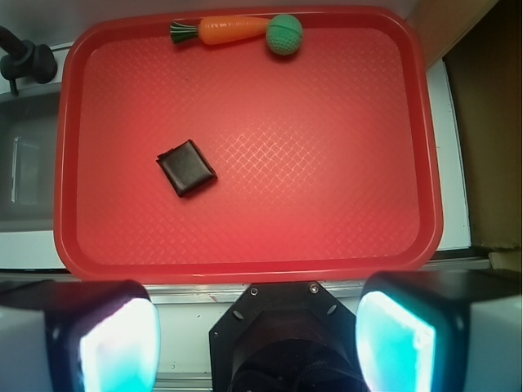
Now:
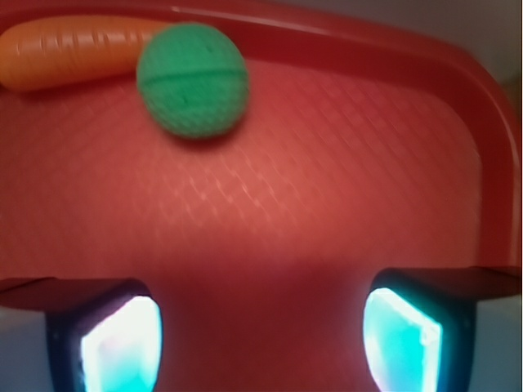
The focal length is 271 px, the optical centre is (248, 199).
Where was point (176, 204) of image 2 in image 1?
[278, 84]
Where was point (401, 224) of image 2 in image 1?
[371, 80]
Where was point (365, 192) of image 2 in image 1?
[353, 70]
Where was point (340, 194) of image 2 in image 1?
[343, 72]
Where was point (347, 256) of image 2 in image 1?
[350, 95]
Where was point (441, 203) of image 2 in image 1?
[388, 71]
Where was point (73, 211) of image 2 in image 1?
[239, 93]
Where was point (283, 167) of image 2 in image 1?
[317, 65]
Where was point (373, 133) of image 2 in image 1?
[352, 48]
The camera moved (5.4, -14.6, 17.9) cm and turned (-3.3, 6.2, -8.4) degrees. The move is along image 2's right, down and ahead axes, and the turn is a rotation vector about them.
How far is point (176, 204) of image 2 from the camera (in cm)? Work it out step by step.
Same point in image 1: (278, 84)
Lens distortion: small
Without the rotation = (278, 84) rotated by (3.3, -6.2, 8.4) degrees = (267, 70)
Disparity in y = 70 - 204 = -134 px
Pixels from centre = 70 - 199 = -129 px
Depth = (focal length * move down - pixels from centre * move ahead) / disparity = (271 * (-14.6) - (-129) * 17.9) / (-134) = (-3956.6 - (-2309.1)) / (-134) = -1647.5 / (-134) = 12.3 cm
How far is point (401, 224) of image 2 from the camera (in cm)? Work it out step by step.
Same point in image 1: (371, 80)
Lens distortion: small
Without the rotation = (371, 80) rotated by (3.3, -6.2, 8.4) degrees = (356, 84)
Disparity in y = 84 - 224 = -140 px
Pixels from centre = 84 - 199 = -115 px
Depth = (focal length * move down - pixels from centre * move ahead) / disparity = (271 * (-14.6) - (-115) * 17.9) / (-140) = (-3956.6 - (-2058.5)) / (-140) = -1898.1 / (-140) = 13.6 cm
